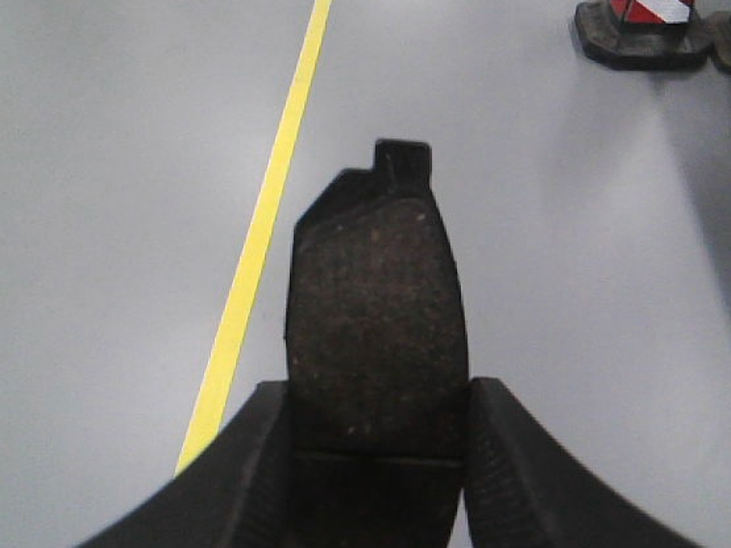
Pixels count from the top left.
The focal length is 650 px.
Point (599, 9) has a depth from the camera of 2.04 meters.
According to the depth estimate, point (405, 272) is 0.12 meters from the camera.
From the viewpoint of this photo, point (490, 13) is 2.17 meters away.
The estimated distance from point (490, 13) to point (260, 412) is 2.29 meters.
